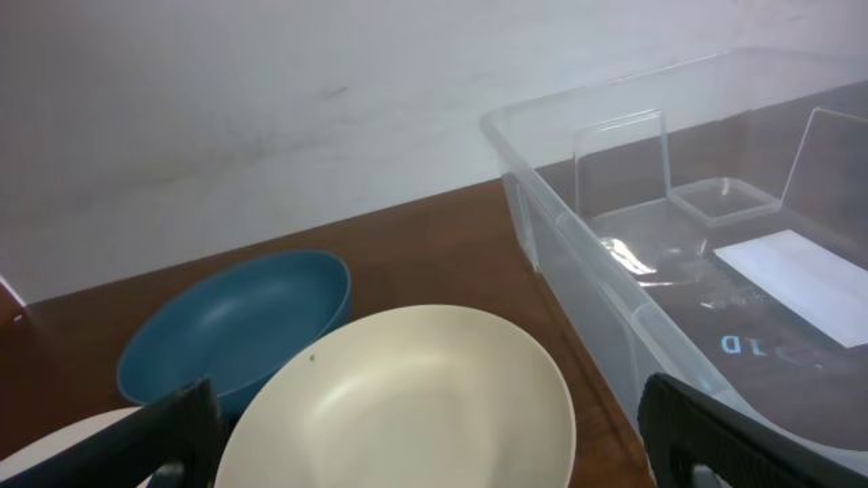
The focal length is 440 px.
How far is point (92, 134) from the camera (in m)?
0.525
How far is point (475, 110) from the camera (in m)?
0.578
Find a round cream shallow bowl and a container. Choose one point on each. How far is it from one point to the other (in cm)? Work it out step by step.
Round cream shallow bowl: at (421, 401), depth ≈ 31.4 cm
Container: at (685, 168), depth ≈ 46.8 cm
Gap across the image ≈ 33.8 cm
Depth gap = 46.8 - 31.4 = 15.4 cm
Distance = √(gap across the image² + depth gap²) = √(33.8² + 15.4²) = 37.1 cm
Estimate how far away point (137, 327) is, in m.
0.499
